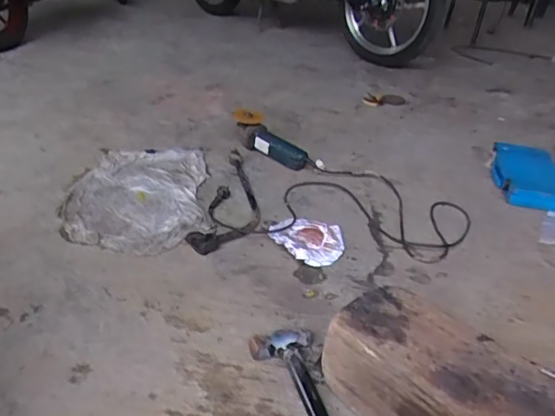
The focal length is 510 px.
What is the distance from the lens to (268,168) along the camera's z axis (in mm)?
1491

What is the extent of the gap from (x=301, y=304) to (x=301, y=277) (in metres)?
0.083

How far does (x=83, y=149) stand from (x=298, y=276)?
2.742 ft

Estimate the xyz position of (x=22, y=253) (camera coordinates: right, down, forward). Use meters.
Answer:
(-0.548, 0.099, 1.067)

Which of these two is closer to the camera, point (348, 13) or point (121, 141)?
point (121, 141)

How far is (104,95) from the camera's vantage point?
1917 millimetres

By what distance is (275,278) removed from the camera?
1.059 metres

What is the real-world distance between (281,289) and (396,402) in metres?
0.378

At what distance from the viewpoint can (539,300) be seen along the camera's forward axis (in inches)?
42.05

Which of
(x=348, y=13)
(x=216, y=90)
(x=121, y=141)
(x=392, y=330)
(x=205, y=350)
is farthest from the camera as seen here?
(x=348, y=13)

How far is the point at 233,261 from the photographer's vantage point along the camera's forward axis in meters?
1.094

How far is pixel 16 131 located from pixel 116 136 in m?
0.313

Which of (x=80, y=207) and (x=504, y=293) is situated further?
(x=80, y=207)

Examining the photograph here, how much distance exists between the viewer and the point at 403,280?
110.2 cm

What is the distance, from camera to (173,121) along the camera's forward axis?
69.25 inches

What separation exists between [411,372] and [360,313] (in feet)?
0.404

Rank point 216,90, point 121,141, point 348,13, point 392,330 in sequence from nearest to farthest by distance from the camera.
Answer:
point 392,330
point 121,141
point 216,90
point 348,13

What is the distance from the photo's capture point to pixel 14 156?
1443 millimetres

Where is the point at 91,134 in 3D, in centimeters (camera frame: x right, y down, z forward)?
(-61.1, -24.2, 163.8)

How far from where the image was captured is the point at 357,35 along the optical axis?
2.688 metres

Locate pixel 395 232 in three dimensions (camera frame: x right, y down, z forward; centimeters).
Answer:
(28.9, 5.9, 125.4)

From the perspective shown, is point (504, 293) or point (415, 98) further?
point (415, 98)

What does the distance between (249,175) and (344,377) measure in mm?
781
